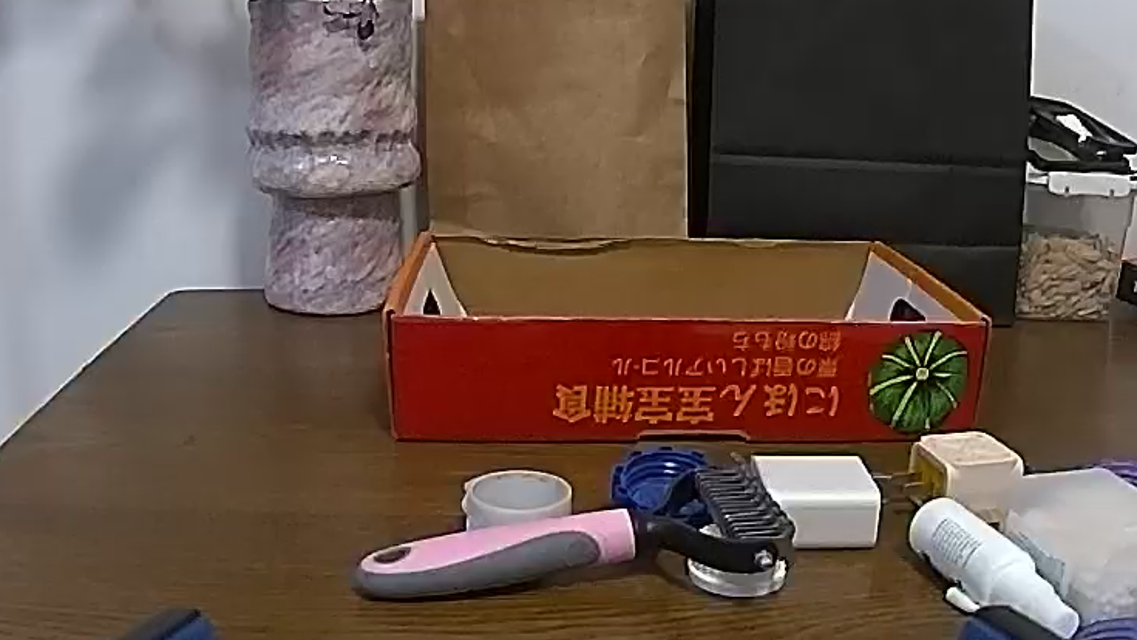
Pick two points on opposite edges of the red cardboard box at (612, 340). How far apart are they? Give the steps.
True size ≈ 32.3 cm
Edges: (386, 336), (985, 347)
Size in pixels = √((985 − 386)² + (347 − 336)²) = 599 px
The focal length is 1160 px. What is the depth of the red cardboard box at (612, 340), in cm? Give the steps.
Depth = focal length × true size ÷ size in pixels = 1160 × 32.3 ÷ 599 = 62.6 cm
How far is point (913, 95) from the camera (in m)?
0.831
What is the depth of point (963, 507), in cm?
47.1
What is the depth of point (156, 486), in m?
0.545
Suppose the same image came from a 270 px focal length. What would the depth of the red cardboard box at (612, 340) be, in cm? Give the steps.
Depth = focal length × true size ÷ size in pixels = 270 × 32.3 ÷ 599 = 14.6 cm
